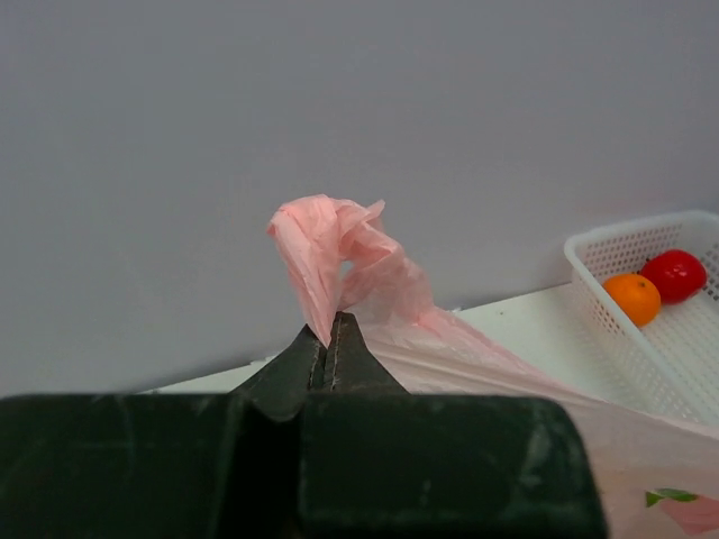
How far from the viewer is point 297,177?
17.01 inches

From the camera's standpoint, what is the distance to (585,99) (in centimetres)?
46.0

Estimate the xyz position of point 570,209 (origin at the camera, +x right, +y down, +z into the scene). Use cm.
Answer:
(29.0, -8.5, 58.0)

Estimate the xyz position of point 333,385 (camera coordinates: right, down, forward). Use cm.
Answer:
(-0.3, 2.2, 8.6)

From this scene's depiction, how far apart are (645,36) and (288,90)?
35.4cm

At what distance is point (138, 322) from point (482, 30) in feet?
1.538

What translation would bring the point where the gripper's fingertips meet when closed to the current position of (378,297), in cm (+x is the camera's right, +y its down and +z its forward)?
(1.5, -0.8, 1.0)

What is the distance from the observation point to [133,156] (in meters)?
0.370

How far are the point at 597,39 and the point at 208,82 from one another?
1.180 ft

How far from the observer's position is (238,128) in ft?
1.245

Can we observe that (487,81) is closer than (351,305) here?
No

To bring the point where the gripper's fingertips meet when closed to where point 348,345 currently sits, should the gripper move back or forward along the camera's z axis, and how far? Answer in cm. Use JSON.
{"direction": "back", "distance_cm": 3.7}

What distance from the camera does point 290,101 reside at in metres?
0.376

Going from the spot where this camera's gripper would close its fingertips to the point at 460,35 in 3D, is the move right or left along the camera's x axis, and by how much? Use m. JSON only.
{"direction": "right", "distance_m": 0.099}

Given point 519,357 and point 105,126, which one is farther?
point 519,357

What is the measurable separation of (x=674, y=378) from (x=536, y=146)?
289 millimetres

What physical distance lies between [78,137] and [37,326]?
239 mm

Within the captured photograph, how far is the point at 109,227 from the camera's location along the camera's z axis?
1.345 ft

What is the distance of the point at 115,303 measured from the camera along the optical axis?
479 millimetres

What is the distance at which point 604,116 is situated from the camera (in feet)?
1.586

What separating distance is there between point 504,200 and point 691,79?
0.231 m

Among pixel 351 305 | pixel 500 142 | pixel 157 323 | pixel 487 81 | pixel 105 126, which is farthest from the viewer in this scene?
pixel 157 323

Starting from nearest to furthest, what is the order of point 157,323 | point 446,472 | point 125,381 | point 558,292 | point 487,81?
point 446,472
point 487,81
point 157,323
point 125,381
point 558,292

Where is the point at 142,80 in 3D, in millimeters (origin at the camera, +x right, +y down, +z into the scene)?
(-158, -146, 330)

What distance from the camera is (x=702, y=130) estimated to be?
542 millimetres

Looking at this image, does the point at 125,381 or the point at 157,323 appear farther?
the point at 125,381

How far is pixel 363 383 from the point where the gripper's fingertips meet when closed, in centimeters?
6.3
